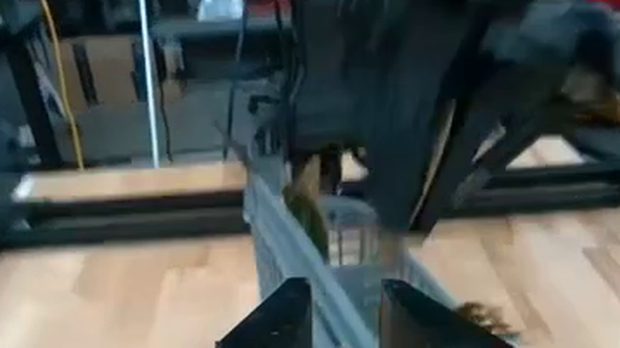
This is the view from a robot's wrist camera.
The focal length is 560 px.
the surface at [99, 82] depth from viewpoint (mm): 3151
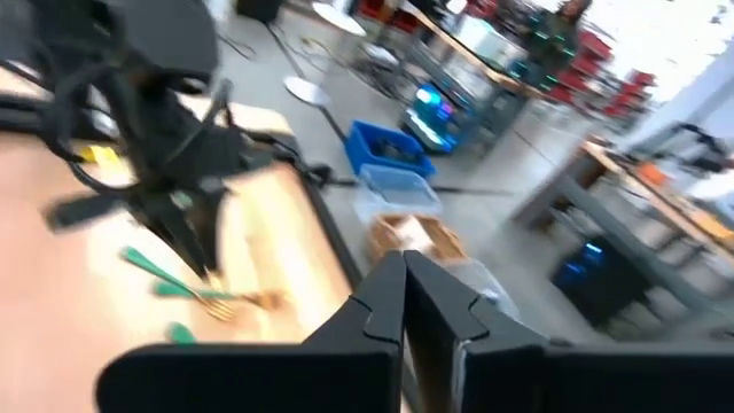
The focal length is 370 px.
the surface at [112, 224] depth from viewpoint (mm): 485
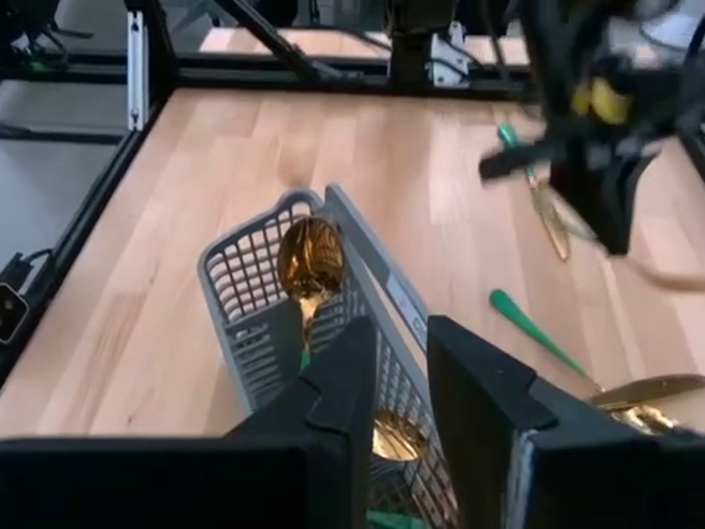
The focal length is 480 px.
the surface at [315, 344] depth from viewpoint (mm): 318
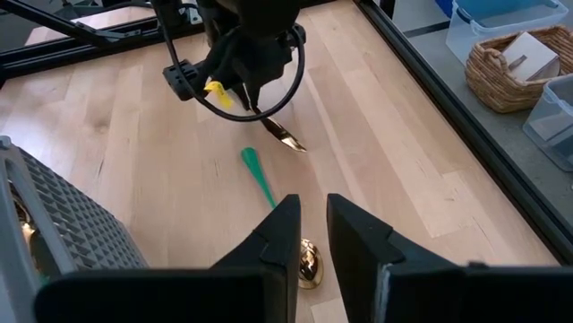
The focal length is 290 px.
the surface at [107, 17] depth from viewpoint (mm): 658
